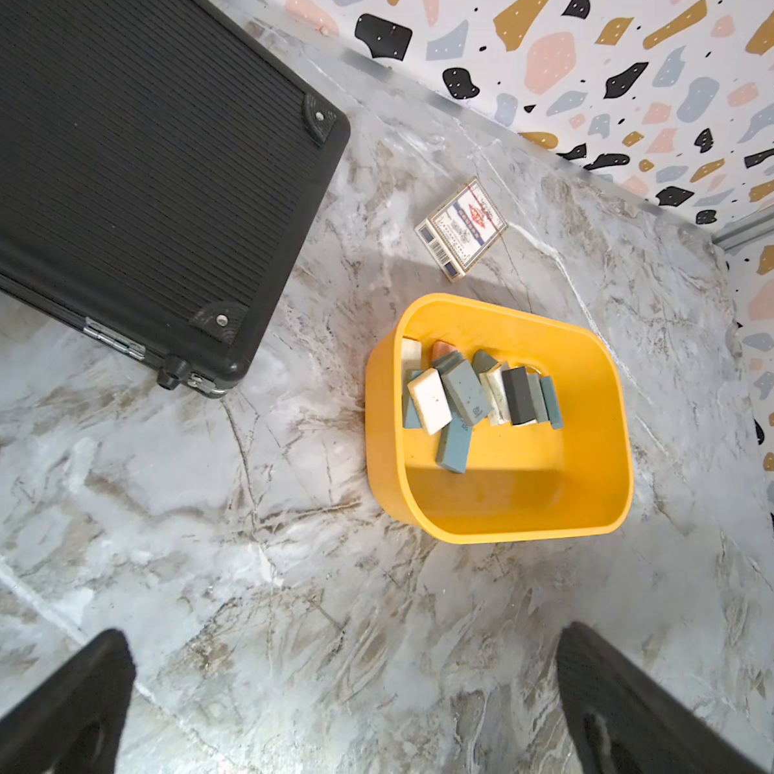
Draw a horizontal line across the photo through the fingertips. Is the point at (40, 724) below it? yes
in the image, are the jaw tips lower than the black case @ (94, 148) yes
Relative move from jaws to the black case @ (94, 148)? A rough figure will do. 13 centimeters to the left, 9 centimeters up and 20 centimeters forward
